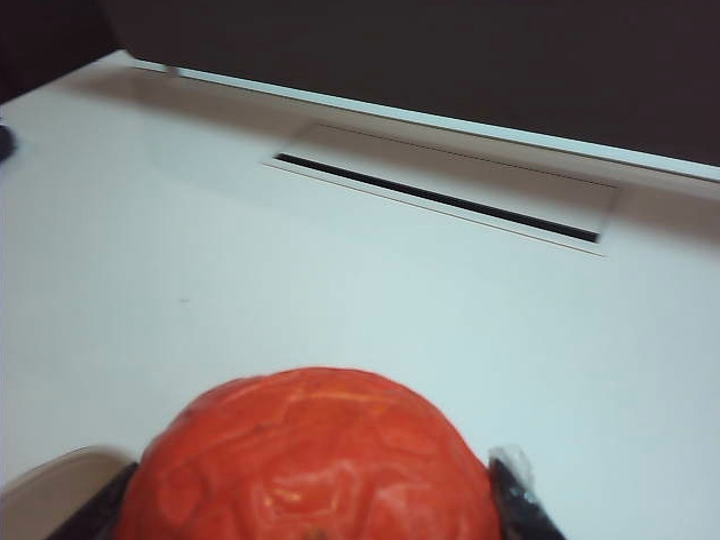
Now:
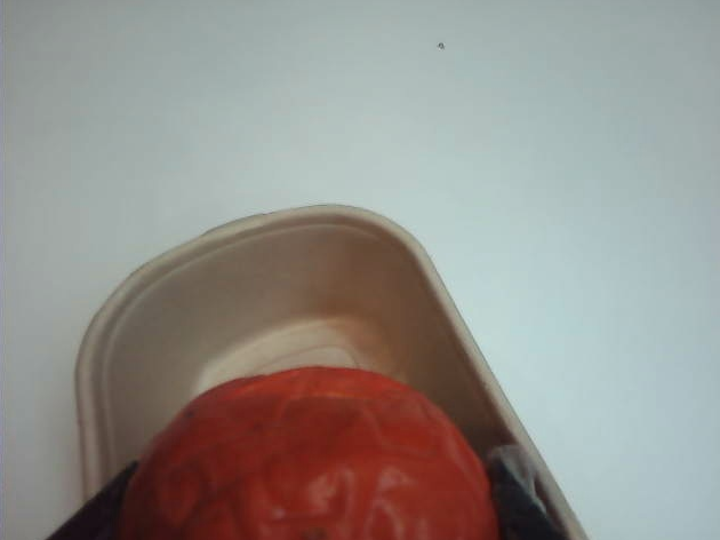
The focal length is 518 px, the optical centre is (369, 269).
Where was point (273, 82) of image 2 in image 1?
[64, 352]
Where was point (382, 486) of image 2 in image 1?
moved
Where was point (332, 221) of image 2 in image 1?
[80, 457]
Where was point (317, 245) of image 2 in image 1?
[75, 474]
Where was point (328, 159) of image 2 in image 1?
[103, 401]
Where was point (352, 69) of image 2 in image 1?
[123, 328]
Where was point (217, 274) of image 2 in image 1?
[11, 511]
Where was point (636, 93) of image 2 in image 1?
[308, 303]
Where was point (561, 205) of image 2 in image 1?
hidden
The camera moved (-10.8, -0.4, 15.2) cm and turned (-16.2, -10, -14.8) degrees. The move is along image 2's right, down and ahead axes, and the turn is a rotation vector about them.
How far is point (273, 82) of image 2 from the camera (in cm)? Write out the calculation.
In image 1: (64, 352)
Lens distortion: small
Corrected for the turn = (64, 352) rotated by (16.2, 10, 14.8) degrees = (180, 141)
Shift in x = 180 - 273 = -93 px
Pixels from centre = 180 - 369 = -189 px
Depth = (focal length * move right - pixels from centre * move ahead) / shift = (518 * (-10.8) - (-189) * 15.2) / (-93) = (-5594.4 - (-2872.8)) / (-93) = -2721.6 / (-93) = 29.3 cm
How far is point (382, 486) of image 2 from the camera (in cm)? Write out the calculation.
In image 1: it moved, so can't triangulate
Depth by eye ~ 7.7 cm
